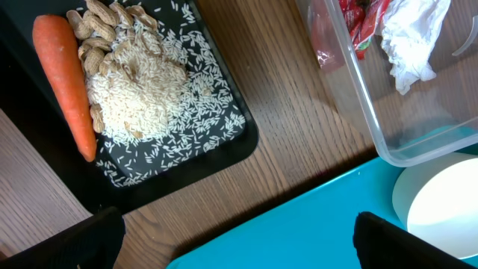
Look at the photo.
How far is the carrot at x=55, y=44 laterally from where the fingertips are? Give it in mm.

152 left

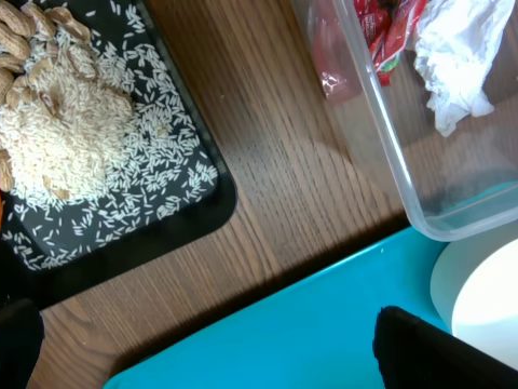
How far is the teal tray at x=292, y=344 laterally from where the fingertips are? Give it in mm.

73 right

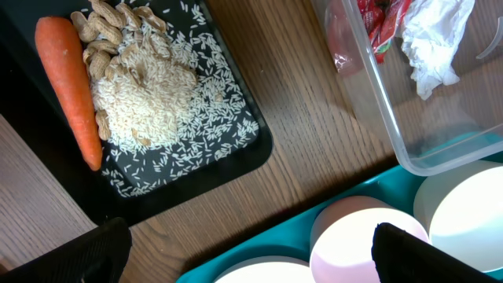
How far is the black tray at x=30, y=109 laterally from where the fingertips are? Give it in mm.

197 left

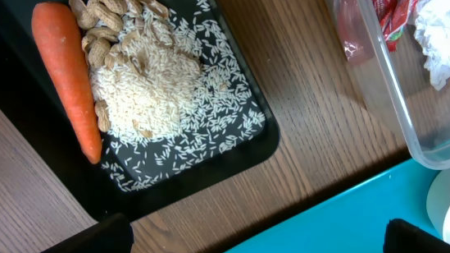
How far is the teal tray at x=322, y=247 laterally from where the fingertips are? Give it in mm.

73 right

